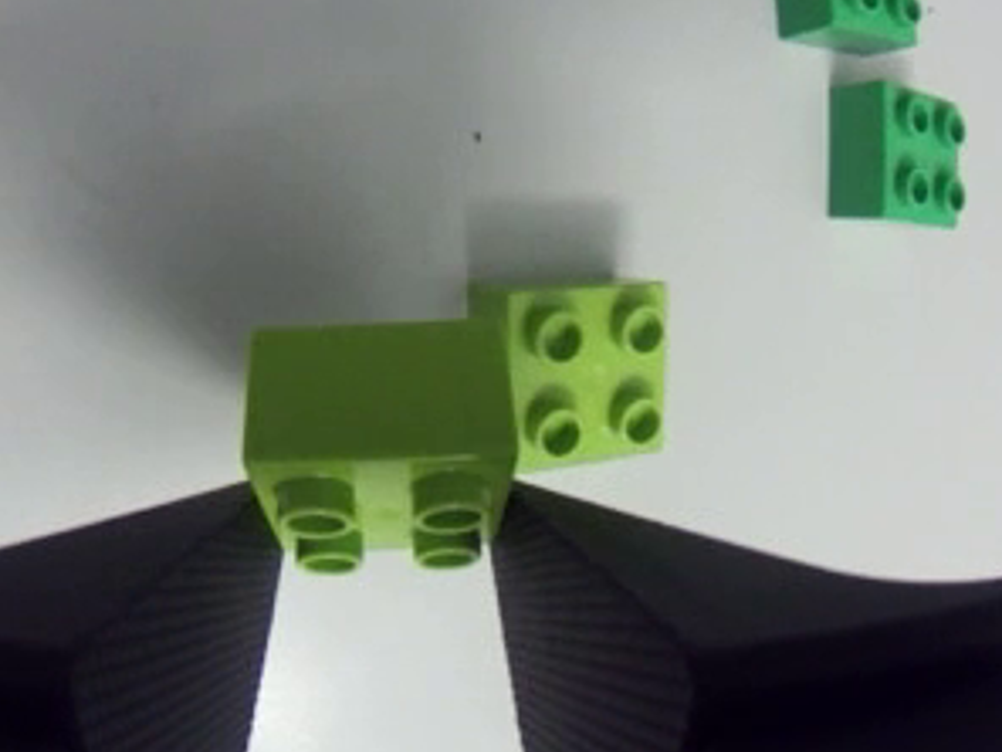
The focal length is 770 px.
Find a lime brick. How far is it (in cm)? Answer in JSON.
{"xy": [580, 333], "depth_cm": 12.5}
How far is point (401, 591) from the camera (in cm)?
14.5
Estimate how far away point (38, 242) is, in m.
0.122
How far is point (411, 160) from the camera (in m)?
0.137
